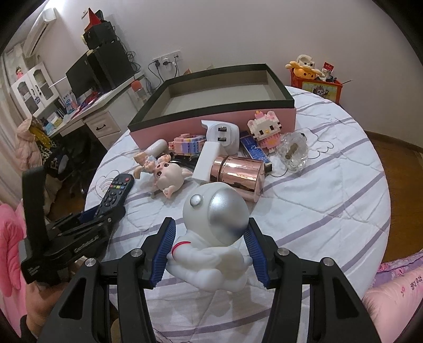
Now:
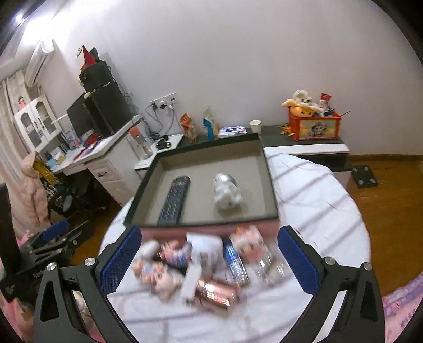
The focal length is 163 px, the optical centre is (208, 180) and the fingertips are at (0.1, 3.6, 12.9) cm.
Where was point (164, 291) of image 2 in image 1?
[170, 185]
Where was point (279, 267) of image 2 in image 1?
[302, 157]
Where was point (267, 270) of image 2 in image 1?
[290, 156]
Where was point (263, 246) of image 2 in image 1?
[282, 133]
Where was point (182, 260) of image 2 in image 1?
[194, 147]
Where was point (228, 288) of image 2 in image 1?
[252, 163]
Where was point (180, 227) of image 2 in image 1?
[195, 114]
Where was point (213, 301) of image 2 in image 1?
[236, 180]
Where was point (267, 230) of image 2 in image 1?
[286, 118]
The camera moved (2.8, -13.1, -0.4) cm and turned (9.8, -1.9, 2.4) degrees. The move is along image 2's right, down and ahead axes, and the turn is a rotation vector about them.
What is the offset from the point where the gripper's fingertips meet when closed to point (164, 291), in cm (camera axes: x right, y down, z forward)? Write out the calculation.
In image 1: (170, 185)
Lens distortion: too large to triangulate
Depth ≈ 20.0 cm
Right of the camera ≈ -6.8 cm
Down from the camera ≈ 16.9 cm
From the fingertips = (right, down, depth) - fingertips = (-6.8, 16.9, 20.0) - (0.1, 3.6, 12.9) = (-6.9, 13.3, 7.1) cm
Between the fingers? no
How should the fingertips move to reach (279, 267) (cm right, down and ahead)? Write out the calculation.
In image 1: (302, 157)
Lens distortion: too large to triangulate
Depth ≈ 19.3 cm
Right of the camera ≈ 10.0 cm
Down from the camera ≈ 12.4 cm
From the fingertips = (right, down, depth) - fingertips = (10.0, 12.4, 19.3) - (0.1, 3.6, 12.9) = (9.9, 8.8, 6.4) cm
Between the fingers? no
